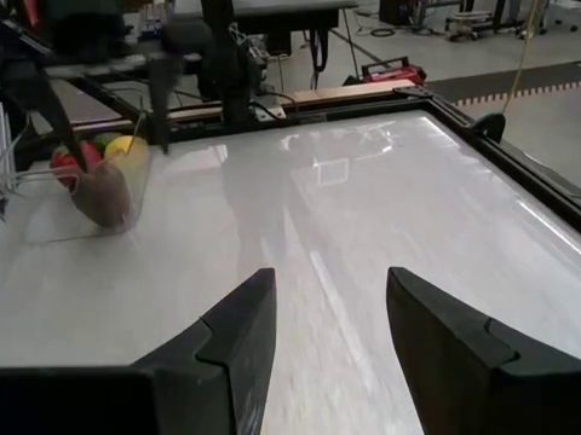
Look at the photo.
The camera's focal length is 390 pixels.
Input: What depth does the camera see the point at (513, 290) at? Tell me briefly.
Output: Somewhere near 40.3 cm.
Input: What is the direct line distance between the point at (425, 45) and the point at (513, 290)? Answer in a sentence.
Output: I'd say 482.0 cm.
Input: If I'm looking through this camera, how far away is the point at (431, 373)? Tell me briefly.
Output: Maybe 7.7 cm.
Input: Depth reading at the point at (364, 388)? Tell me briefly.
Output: About 32.8 cm.
